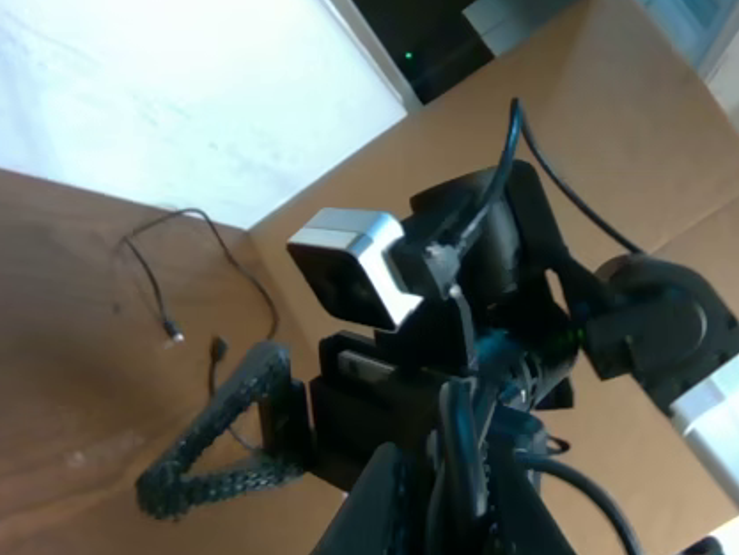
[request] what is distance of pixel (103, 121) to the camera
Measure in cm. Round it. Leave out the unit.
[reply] 64
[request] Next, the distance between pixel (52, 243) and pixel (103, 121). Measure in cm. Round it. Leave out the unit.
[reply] 14
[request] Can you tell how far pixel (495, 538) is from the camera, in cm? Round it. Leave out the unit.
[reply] 7
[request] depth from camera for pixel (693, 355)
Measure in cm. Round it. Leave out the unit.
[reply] 25
